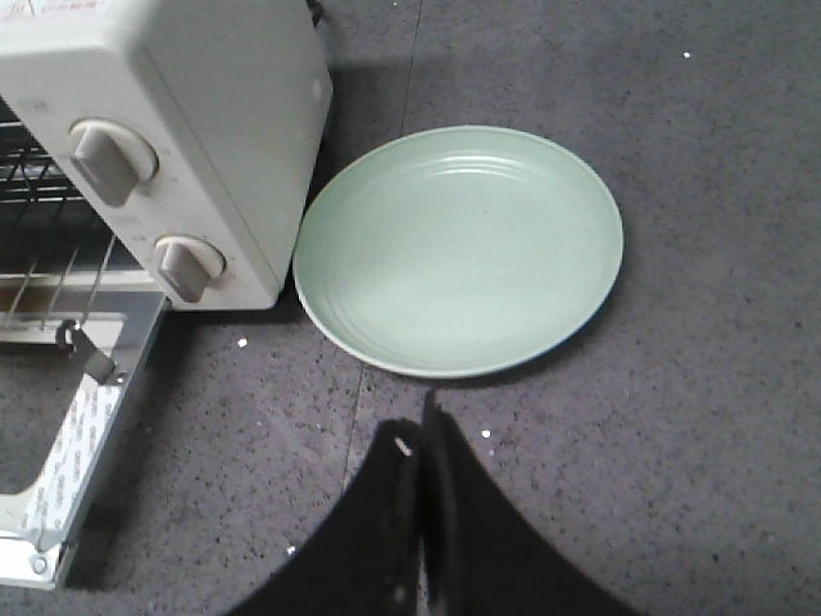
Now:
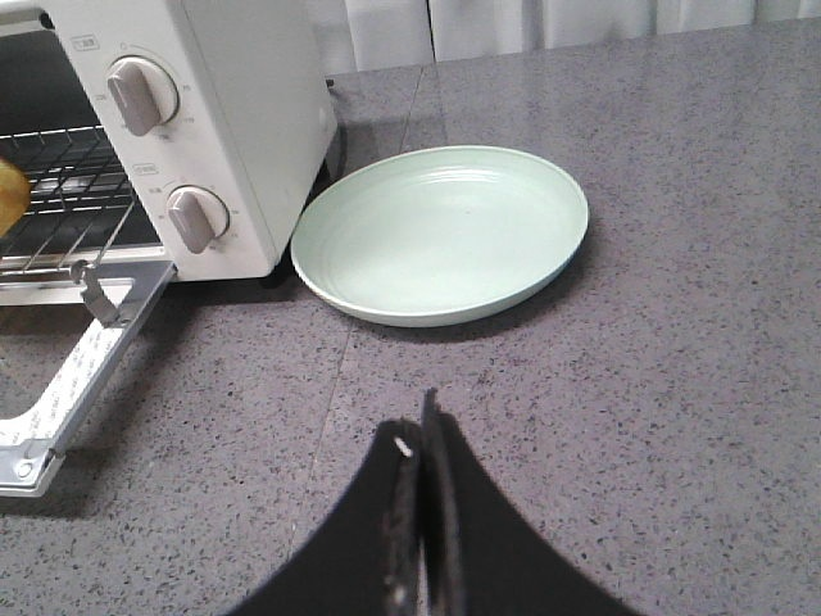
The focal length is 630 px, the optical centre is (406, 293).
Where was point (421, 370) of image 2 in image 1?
hidden
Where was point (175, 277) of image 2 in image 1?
[169, 308]
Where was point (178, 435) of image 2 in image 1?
[191, 494]
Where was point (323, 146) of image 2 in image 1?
[320, 125]
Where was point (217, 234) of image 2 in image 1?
[213, 276]
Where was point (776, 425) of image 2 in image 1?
[811, 515]
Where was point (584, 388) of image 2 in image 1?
[613, 456]
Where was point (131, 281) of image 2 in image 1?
[121, 318]
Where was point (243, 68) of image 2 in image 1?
[228, 89]
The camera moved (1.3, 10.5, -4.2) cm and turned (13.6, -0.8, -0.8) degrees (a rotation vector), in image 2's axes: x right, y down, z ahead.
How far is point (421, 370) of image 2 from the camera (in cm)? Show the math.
Same point in image 1: hidden, so can't triangulate
Depth by eye ≈ 35.5 cm
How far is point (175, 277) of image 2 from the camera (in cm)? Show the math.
Same point in image 1: (169, 308)
Lens distortion: small
With the camera's turn undone = (169, 308) rotated by (-13.6, 0.8, 0.8) degrees = (170, 457)
Parallax in y = 457 - 277 = 180 px
Pixels from centre = 457 - 293 = 164 px
Depth = (focal length · move down - pixels from centre · move ahead) / parallax = (630 · 10.5 - 164 · (-4.2)) / 180 = (6615 - (-688.8)) / 180 = 7303.8 / 180 = 40.6 cm
